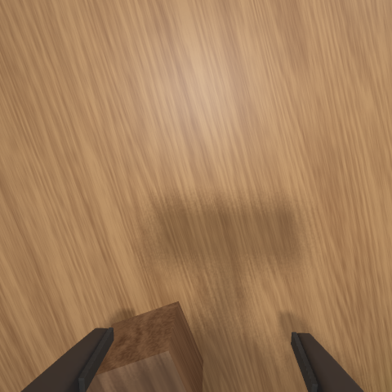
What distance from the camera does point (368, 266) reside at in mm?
161

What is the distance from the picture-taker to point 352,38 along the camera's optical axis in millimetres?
141

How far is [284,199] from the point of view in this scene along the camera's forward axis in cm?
15.7

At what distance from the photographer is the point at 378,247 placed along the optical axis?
15.9cm

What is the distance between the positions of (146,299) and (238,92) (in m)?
0.126

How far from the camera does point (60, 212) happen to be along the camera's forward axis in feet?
0.538

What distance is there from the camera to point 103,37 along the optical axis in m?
0.148

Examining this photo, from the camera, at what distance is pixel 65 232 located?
16.6cm

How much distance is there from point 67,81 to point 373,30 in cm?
15.7

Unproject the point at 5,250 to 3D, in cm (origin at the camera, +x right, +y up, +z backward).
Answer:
(-10.5, -3.0, -16.9)

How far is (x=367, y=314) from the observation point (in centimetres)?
16.6

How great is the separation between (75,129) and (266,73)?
10.3cm

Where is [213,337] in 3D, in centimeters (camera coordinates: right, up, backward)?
(1.1, -8.5, -17.3)

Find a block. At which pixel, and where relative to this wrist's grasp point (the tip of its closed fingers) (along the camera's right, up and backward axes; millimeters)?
(151,355), offset (-23, -9, -1)
